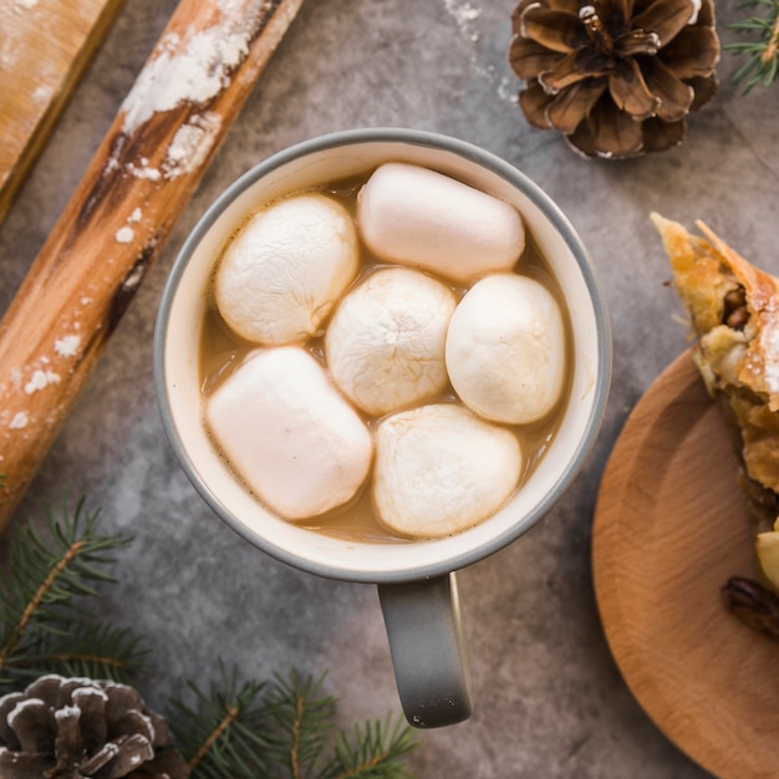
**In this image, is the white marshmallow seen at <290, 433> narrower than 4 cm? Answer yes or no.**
yes

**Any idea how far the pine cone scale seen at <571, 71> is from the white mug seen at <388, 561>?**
12.8 cm

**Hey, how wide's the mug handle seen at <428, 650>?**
1.4 cm

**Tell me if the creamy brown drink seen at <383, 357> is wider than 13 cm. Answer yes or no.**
no

